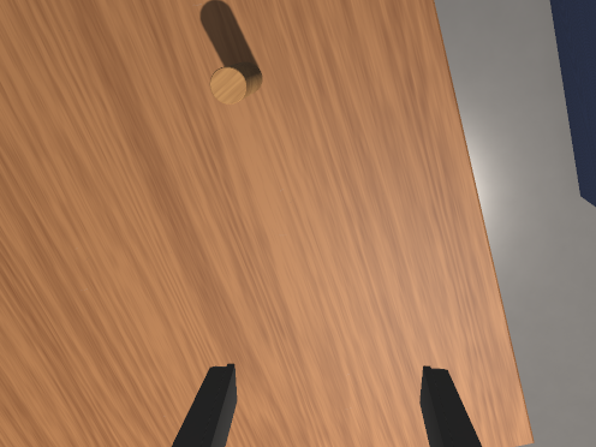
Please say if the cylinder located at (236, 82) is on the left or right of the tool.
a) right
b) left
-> b
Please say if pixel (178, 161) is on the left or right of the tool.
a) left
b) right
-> a
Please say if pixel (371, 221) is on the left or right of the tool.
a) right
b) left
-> a
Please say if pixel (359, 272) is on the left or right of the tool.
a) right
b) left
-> a
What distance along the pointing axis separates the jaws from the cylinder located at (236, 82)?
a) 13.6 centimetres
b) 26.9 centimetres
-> b
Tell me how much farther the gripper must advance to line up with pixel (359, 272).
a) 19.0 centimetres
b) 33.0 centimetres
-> b
